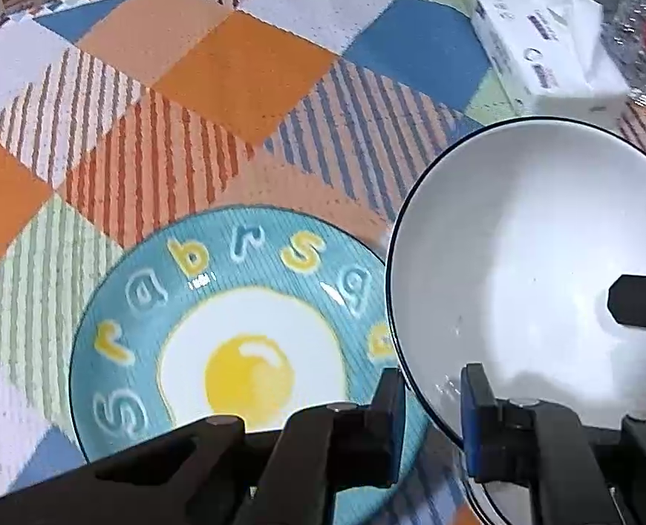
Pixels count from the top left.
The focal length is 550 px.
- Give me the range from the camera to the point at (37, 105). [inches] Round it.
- 17 inches.
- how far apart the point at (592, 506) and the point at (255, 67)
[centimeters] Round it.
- 44 centimeters.
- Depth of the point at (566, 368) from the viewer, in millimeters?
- 167 millimeters.
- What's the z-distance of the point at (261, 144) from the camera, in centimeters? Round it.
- 41 centimeters.
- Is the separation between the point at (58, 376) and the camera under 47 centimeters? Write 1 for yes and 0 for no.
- 1
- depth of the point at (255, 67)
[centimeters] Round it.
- 45 centimeters.
